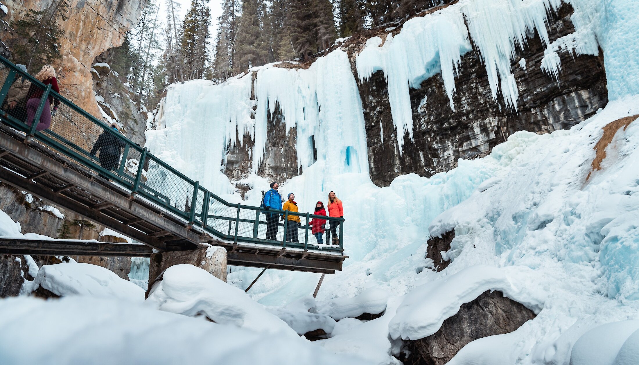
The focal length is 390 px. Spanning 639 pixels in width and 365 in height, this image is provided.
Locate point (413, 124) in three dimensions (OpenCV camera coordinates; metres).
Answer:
(4.57, -2.83, 19.08)

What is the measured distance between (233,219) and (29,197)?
384 inches

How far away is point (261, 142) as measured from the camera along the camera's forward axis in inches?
876

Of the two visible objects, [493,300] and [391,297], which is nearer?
[493,300]

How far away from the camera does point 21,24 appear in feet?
47.6

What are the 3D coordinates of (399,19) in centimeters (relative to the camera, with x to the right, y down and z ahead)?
(430, -873, 2108)

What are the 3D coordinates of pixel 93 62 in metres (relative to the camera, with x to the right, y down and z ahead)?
(-12.38, -6.57, 21.59)

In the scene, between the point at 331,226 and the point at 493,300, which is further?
the point at 331,226

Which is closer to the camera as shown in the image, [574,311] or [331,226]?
[574,311]

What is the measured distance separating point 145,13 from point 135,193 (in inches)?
1414

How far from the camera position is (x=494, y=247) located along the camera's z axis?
819cm

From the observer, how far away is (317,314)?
9008 millimetres

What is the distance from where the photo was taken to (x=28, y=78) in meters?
5.19

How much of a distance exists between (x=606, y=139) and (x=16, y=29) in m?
19.1

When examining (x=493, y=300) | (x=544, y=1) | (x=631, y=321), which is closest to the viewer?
(x=631, y=321)

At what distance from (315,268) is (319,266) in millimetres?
147

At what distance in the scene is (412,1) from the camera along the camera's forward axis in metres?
20.7

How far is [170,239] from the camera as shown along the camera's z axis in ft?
25.3

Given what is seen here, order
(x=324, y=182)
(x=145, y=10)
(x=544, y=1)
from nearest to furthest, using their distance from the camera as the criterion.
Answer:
(x=544, y=1)
(x=324, y=182)
(x=145, y=10)

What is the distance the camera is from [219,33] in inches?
1439

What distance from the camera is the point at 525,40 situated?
52.5 ft

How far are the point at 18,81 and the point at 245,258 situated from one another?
5.02m

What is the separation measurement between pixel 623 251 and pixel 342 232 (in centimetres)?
530
